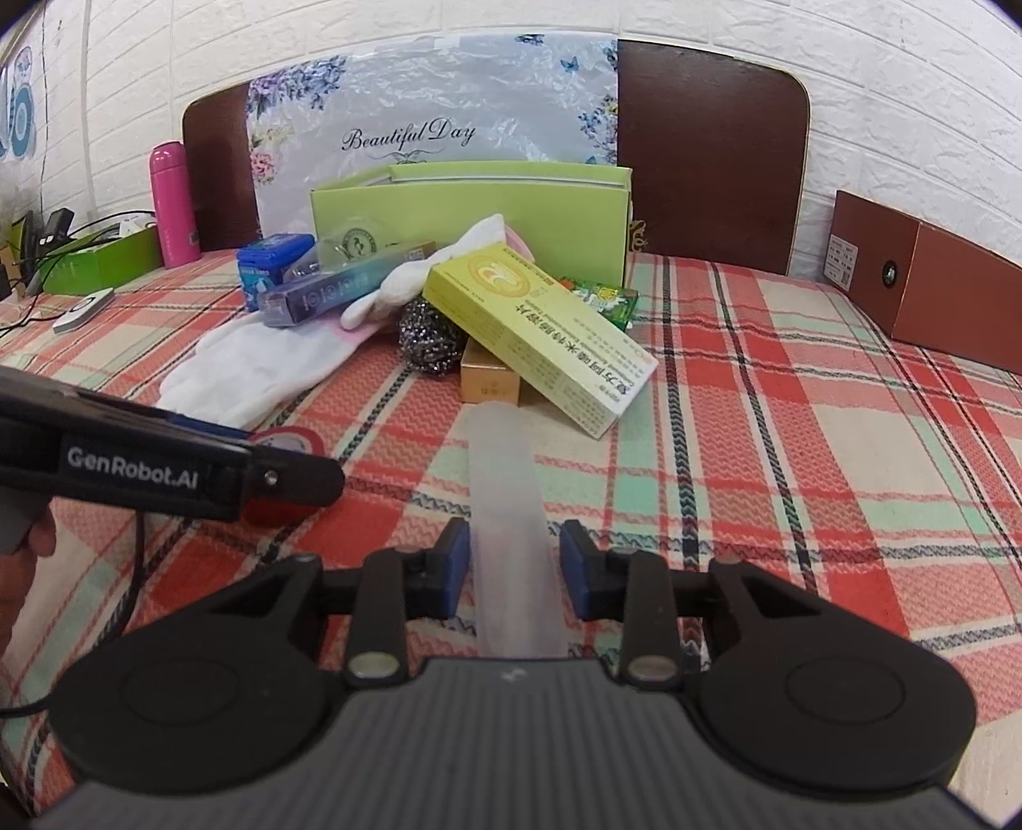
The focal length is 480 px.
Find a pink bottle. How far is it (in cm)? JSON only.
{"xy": [168, 165], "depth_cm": 48.0}
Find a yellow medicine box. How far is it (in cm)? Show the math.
Location: (562, 347)
Edges: (455, 258), (630, 403)
Apparent size = √((630 - 455)² + (403 - 258)²) = 227 px
Actual size ≈ 11.7 cm
Depth = focal length × actual size / apparent size = 480 × 11.7 / 227 = 24.7 cm
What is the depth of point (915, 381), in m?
0.269
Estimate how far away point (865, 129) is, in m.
0.356
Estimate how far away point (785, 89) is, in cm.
35.1
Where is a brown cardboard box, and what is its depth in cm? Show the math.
Location: (487, 378)
Edges: (460, 369), (514, 372)
Apparent size = √((514 - 460)² + (372 - 369)²) = 54 px
Actual size ≈ 2.7 cm
Depth = focal length × actual size / apparent size = 480 × 2.7 / 54 = 24.0 cm
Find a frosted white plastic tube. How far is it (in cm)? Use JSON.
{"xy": [519, 618], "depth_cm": 12.3}
